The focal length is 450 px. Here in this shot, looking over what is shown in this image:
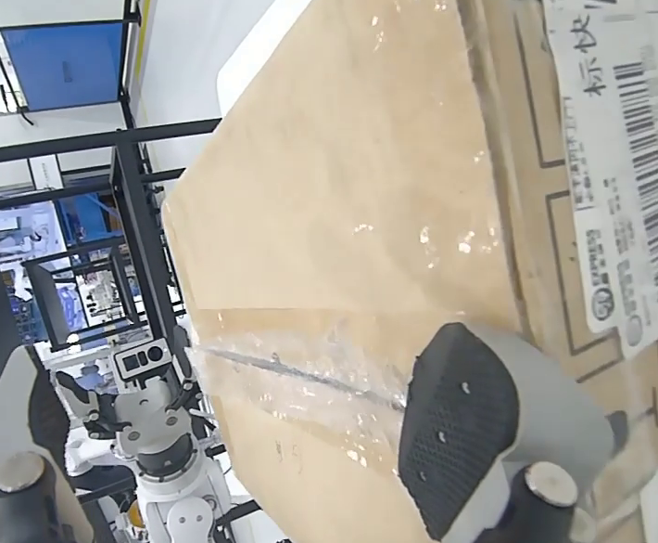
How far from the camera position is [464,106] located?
0.096 m

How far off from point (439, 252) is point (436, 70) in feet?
0.133

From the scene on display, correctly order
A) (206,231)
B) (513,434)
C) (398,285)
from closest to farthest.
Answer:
1. (513,434)
2. (398,285)
3. (206,231)

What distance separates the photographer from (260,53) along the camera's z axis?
548mm

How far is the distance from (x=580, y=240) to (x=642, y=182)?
1.10 inches

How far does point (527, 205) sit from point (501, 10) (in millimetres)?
39

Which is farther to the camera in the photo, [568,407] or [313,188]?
[313,188]

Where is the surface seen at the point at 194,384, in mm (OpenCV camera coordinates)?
(-129, 112, 417)

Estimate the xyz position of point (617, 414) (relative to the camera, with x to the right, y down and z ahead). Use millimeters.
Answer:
(69, 35, 110)

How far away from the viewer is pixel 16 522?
0.062m

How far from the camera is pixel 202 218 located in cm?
25.1

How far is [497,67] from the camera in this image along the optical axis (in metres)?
0.092

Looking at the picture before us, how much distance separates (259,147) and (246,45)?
1.551ft

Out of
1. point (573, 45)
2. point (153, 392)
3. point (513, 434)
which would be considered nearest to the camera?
point (513, 434)

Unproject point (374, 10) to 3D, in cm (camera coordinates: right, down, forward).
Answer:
(1.1, -6.2, 11.1)

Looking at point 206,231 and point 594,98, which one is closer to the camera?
point 594,98

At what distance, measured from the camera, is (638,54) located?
0.389 ft

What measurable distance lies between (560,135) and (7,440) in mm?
130

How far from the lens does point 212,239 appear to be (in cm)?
24.7

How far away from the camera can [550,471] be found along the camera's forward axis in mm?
71

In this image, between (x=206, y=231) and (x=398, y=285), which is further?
(x=206, y=231)

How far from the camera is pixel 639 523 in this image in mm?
114

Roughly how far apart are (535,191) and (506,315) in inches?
1.08
